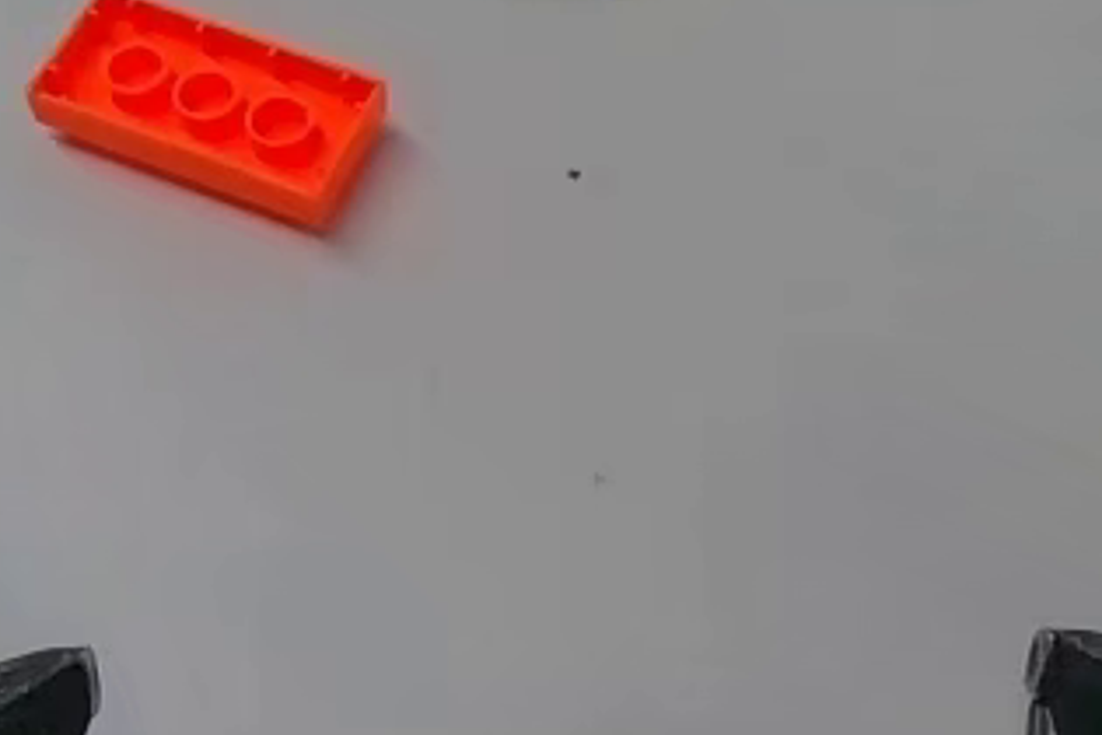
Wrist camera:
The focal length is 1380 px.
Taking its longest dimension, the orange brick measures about 0.064 m.
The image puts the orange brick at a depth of 0.261 m.
